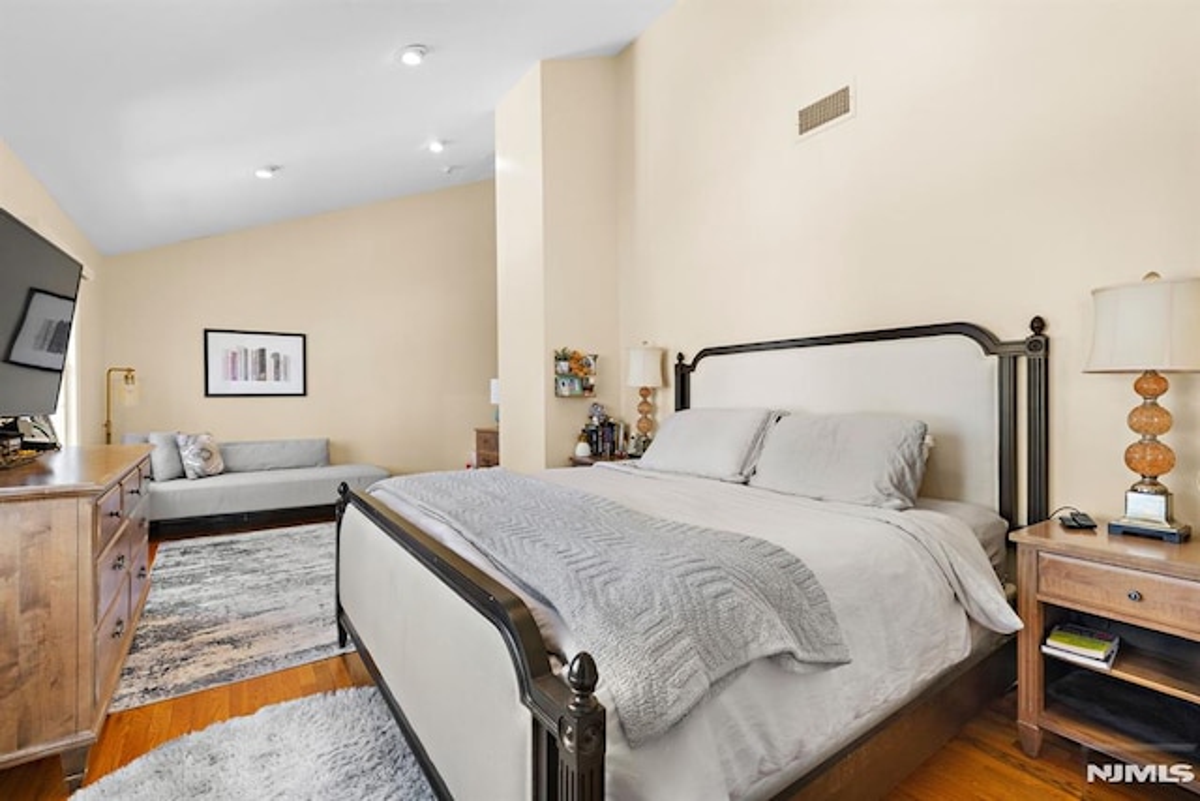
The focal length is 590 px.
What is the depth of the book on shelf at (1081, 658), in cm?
172.1
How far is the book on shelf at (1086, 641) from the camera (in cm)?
176.5
